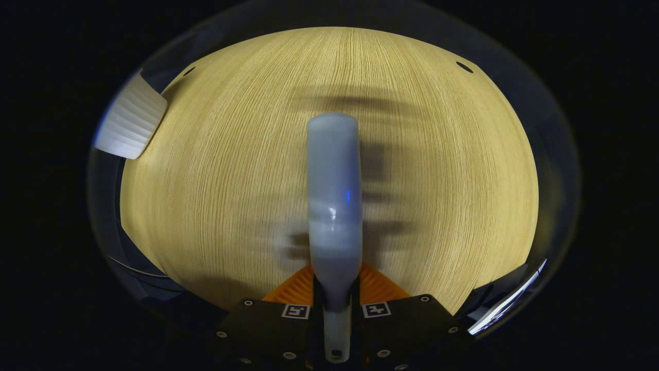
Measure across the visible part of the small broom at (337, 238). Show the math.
True size ≈ 3.4 cm
Edges: (309, 240), (362, 238)
Size in the image = √((362 - 309)² + (240 - 238)²) = 53 px
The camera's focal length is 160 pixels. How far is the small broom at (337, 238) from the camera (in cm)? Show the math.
Depth = focal length · true size / size in the image = 160 · 3.4 / 53 = 10.3 cm
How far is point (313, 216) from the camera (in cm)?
10.0
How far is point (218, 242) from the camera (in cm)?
13.6
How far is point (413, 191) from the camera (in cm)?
13.9
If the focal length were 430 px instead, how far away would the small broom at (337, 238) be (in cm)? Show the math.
Depth = focal length · true size / size in the image = 430 · 3.4 / 53 = 27.6 cm
